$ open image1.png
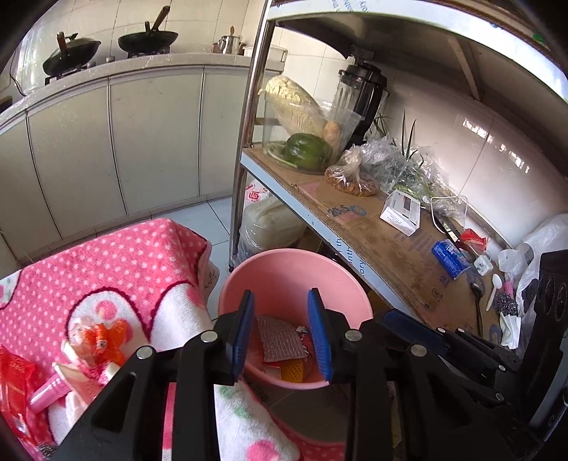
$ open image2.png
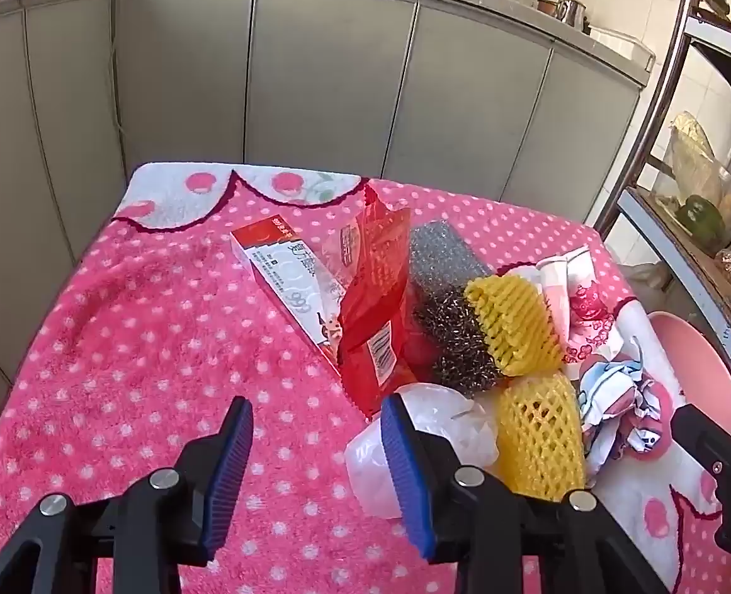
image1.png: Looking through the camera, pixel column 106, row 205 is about 76 centimetres away.
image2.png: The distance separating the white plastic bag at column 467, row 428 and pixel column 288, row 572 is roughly 10 centimetres.
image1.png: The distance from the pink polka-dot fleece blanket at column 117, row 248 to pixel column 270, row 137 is 40 centimetres.
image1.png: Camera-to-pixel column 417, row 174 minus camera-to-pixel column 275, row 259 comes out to 8 centimetres.
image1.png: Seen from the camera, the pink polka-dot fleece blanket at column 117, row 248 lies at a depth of 25 centimetres.
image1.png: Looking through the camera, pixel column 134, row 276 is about 23 centimetres away.
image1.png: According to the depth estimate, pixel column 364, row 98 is 43 centimetres from the camera.
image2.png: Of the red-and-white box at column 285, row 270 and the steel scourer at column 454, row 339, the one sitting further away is the red-and-white box.
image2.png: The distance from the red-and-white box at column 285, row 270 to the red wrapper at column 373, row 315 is 9 centimetres.
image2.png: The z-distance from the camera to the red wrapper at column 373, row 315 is 17 centimetres.
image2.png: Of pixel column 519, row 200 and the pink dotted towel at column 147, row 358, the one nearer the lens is the pink dotted towel at column 147, row 358.
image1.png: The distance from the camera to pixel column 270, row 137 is 48 centimetres.
